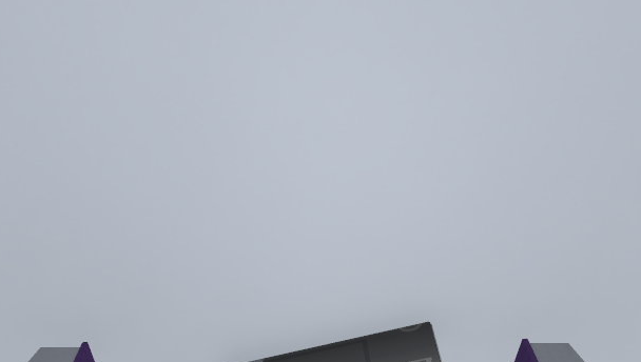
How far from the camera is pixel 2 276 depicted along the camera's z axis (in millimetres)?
89

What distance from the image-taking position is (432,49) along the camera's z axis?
69 mm

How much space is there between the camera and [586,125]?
7.7 cm

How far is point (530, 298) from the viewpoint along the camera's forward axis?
9.7 centimetres

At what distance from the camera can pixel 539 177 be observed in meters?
0.082

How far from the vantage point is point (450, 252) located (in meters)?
0.090

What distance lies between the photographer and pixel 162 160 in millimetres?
77

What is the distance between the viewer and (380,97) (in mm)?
73

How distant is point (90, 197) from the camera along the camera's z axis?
80mm
